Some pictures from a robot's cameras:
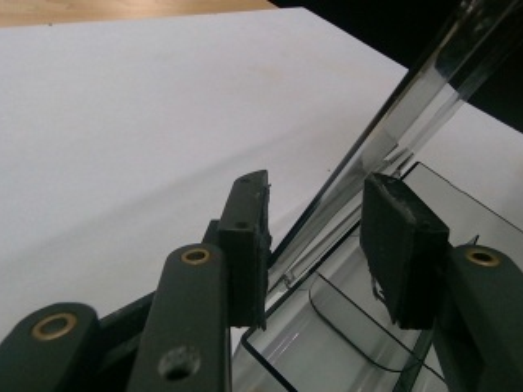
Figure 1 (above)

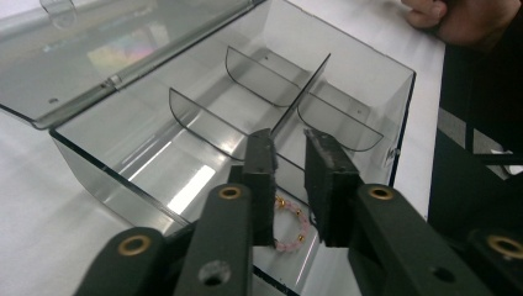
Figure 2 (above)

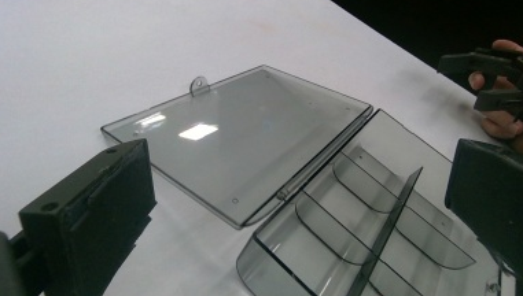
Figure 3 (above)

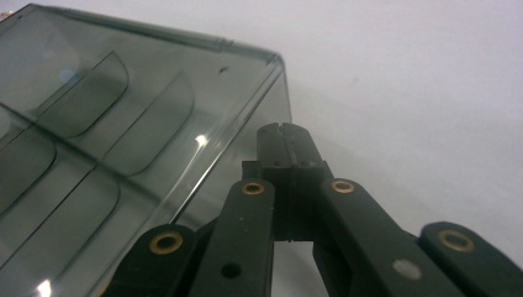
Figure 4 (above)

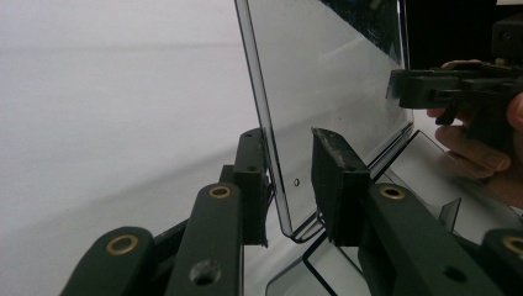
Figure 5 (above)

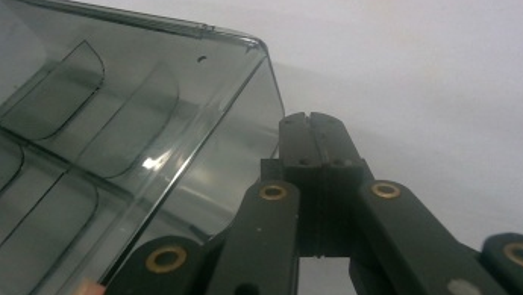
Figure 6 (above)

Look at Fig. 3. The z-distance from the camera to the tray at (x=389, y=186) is 26.7 cm.
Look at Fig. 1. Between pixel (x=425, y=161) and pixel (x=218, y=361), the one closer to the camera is pixel (x=218, y=361).
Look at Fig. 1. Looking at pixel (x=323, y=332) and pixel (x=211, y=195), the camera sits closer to pixel (x=323, y=332).
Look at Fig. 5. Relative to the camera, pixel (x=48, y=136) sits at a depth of 13.1 cm.
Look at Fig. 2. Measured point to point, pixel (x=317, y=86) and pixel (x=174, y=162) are 13.7 cm apart.
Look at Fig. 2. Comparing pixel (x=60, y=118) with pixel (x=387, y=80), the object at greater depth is pixel (x=387, y=80).
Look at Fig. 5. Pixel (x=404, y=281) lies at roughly 5.1 cm from the camera.
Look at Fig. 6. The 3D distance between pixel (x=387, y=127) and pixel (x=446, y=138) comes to 2.3 cm.
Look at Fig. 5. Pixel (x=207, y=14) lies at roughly 30.0 cm from the camera.
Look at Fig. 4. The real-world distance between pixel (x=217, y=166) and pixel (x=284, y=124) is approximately 3.7 cm.
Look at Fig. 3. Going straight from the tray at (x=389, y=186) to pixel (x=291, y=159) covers 9.5 cm.
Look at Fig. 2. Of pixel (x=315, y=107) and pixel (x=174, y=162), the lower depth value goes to pixel (x=174, y=162).
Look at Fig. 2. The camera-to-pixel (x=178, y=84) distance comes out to 15.4 cm.
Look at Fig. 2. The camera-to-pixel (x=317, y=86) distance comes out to 22.7 cm.
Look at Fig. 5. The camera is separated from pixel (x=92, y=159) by 13.3 cm.
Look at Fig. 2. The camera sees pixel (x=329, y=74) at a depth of 22.9 cm.
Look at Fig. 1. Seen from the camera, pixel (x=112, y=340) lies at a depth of 6.6 cm.
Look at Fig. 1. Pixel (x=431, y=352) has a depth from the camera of 18.5 cm.
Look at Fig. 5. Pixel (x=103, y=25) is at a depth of 20.7 cm.
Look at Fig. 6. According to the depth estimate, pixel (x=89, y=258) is 12.2 cm from the camera.
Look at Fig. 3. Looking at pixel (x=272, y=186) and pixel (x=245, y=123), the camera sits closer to pixel (x=272, y=186).
